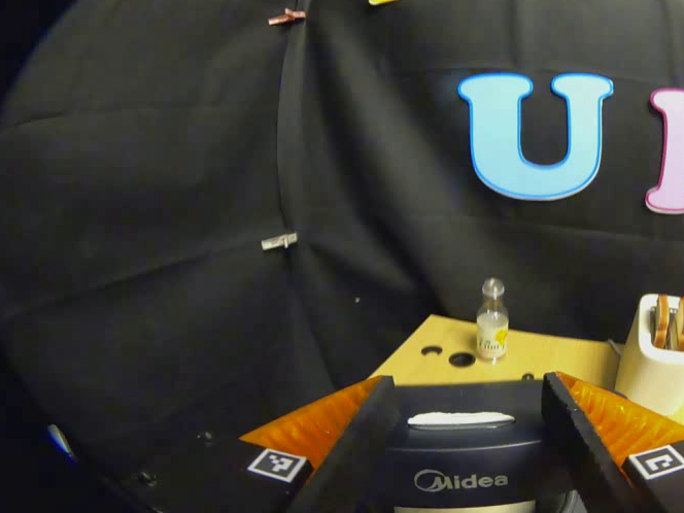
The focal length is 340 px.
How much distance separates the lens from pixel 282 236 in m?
0.875

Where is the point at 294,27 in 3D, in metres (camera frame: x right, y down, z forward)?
(-0.232, -0.753, 0.769)

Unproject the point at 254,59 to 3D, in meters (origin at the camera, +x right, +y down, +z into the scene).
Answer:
(-0.301, -0.579, 0.735)

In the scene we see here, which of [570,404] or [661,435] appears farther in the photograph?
[570,404]

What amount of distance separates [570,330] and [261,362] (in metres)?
0.794

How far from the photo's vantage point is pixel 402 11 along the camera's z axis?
23.25 inches

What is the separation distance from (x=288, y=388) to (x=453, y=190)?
2.549 feet

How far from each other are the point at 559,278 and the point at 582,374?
0.800ft

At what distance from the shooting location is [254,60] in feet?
2.417

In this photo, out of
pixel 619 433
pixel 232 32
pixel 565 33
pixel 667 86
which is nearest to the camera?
pixel 619 433

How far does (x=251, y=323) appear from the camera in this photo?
83.9 cm

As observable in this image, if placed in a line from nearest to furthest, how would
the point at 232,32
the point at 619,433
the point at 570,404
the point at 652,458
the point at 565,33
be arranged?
the point at 652,458, the point at 619,433, the point at 570,404, the point at 565,33, the point at 232,32

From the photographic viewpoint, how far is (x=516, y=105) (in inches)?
20.59

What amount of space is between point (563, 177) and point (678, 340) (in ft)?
1.365

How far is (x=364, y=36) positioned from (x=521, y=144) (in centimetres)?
52.1

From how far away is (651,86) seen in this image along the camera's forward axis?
1.077ft

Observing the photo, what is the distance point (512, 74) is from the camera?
1.656 ft

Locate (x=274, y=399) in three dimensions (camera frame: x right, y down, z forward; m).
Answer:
(-0.234, 0.459, 0.874)

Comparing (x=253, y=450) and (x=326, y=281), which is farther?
(x=326, y=281)

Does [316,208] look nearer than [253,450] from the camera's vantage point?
No

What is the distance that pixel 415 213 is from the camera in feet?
2.388

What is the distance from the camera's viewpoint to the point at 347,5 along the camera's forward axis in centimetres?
67.1

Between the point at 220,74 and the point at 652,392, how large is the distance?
114.5 cm
